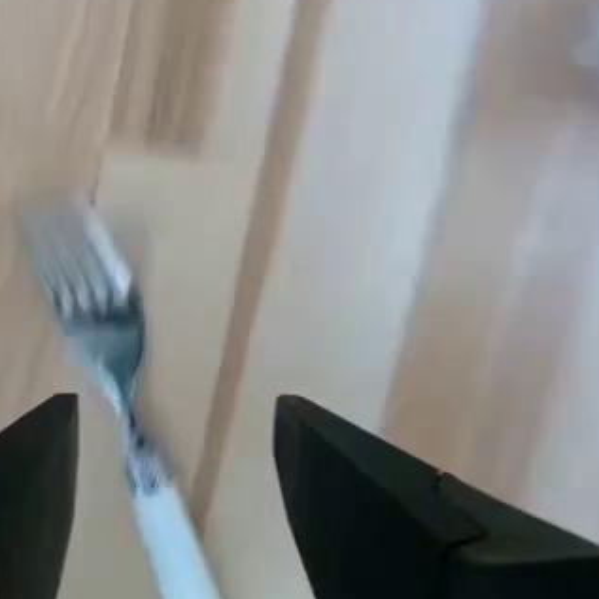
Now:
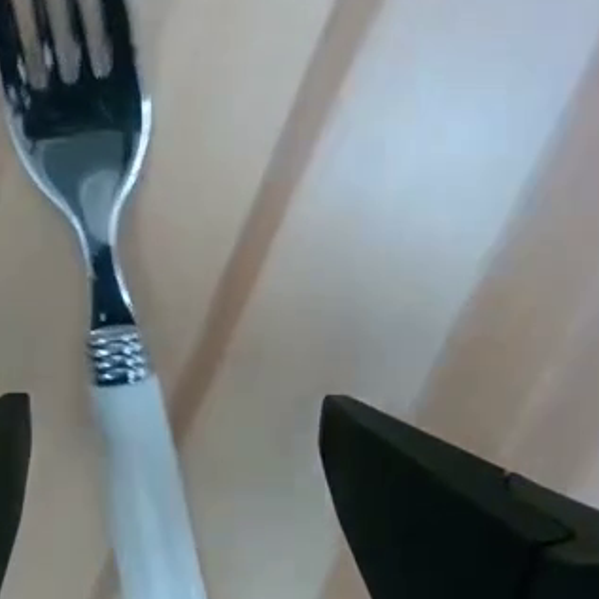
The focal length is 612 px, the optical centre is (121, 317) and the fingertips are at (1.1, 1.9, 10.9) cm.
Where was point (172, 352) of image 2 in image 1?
[184, 470]
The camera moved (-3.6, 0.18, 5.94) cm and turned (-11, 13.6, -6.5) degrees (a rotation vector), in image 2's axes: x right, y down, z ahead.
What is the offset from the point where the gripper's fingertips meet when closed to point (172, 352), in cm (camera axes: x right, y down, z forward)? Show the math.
In image 1: (184, 470)
Lens distortion: small
Without the rotation = (184, 470) rotated by (11, -13.6, 6.5) degrees = (27, 348)
Parallax in x = 27 - 172 = -145 px
Pixels from centre = 27 - 121 = -94 px
Depth = (focal length * move right - pixels from centre * move ahead) / parallax = (612 * (-3.6) - (-94) * 5.94) / (-145) = (-2203.2 - (-558.36)) / (-145) = -1644.84 / (-145) = 11.3 cm
Right of the camera = (x - centre x) * depth / focal length = (172 - 121) * 11.3 / 612 = 0.9 cm
Down from the camera = (y - centre y) * depth / focal length = (352 - 317) * 11.3 / 612 = 0.6 cm
Offset = (right, down, depth) - fingertips = (0.9, 0.6, 11.3) - (1.1, 1.9, 10.9) = (-0.2, -1.3, 0.4) cm
Between the fingers? maybe
